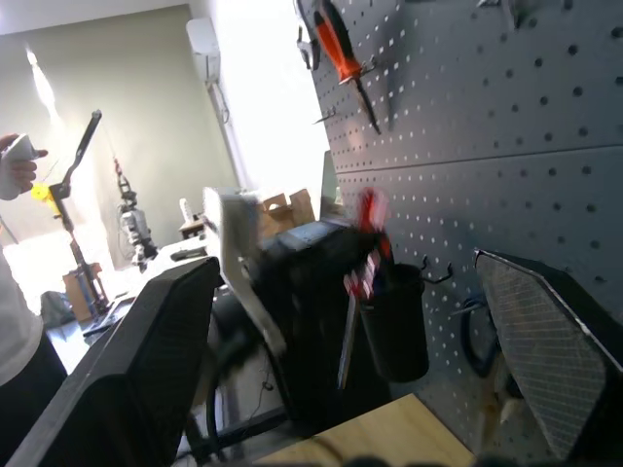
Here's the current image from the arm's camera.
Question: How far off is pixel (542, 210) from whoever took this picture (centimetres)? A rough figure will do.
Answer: About 28 centimetres.

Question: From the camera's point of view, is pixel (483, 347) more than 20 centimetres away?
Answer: yes

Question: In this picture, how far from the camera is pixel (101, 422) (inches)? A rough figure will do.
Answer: Depth: 2 inches.

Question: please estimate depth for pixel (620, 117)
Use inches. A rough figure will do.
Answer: Roughly 8 inches from the viewpoint.

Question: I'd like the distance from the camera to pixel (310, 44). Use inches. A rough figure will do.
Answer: I'd say 22 inches.

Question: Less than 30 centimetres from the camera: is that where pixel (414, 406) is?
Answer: no

